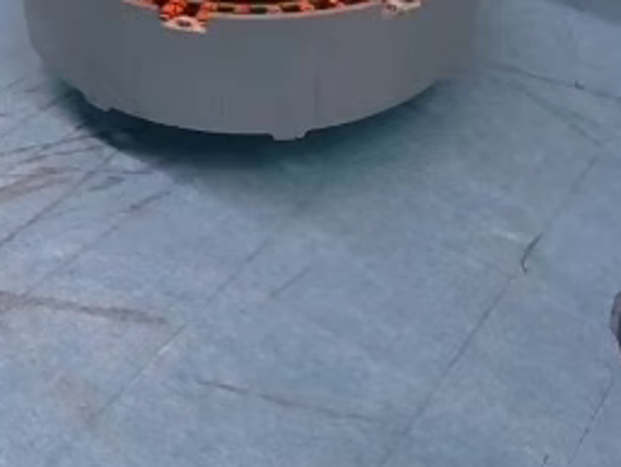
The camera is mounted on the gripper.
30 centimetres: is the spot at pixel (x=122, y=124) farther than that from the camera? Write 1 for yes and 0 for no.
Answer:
0
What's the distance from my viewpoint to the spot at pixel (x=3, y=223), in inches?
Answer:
7.2 inches
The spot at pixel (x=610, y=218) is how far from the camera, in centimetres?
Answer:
19.7 centimetres
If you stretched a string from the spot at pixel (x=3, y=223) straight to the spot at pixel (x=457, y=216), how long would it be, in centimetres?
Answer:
9.0 centimetres
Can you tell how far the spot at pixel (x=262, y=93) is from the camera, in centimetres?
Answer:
18.2 centimetres
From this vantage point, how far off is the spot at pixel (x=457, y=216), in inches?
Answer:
7.7 inches
